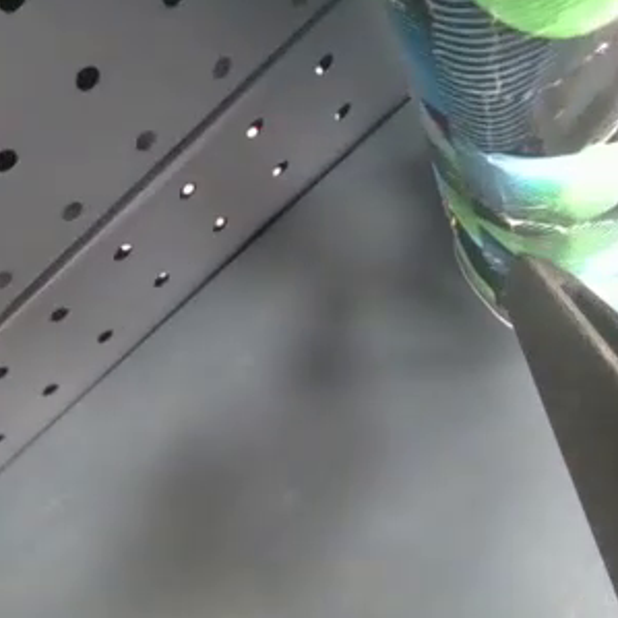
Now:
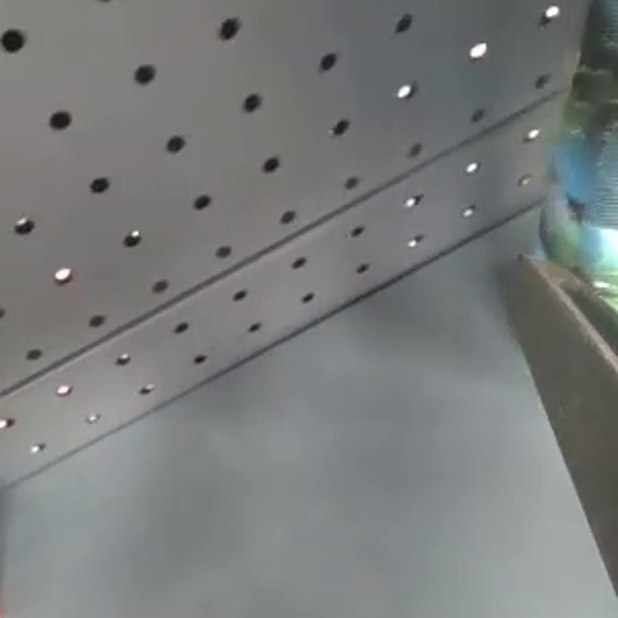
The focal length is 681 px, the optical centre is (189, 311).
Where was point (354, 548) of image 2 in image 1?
[337, 540]
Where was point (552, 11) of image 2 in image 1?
out of view
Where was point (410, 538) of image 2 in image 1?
[404, 514]
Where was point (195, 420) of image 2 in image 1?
[120, 409]
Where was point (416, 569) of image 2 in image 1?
[418, 554]
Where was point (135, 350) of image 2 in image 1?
[8, 357]
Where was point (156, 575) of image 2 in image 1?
[111, 614]
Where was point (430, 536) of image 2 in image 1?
[429, 507]
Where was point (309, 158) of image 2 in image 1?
[142, 51]
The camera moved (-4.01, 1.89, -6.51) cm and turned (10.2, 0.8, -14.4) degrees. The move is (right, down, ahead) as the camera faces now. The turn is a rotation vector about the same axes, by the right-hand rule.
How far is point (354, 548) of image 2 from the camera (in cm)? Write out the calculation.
In image 1: (337, 540)
Lens distortion: small
Without the rotation = (337, 540) rotated by (-10.2, -0.8, 14.4) degrees = (257, 715)
Parallax in y = 715 - 548 = 167 px
Pixels from centre = 715 - 311 = 404 px
Depth = (focal length * move down - pixels from centre * move ahead) / parallax = (681 * 1.89 - 404 * (-6.51)) / 167 = (1287.09 - (-2630.04)) / 167 = 3917.13 / 167 = 23.5 cm
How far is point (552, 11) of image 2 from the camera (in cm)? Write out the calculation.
In image 1: out of view, so can't triangulate
Depth: about 21.4 cm
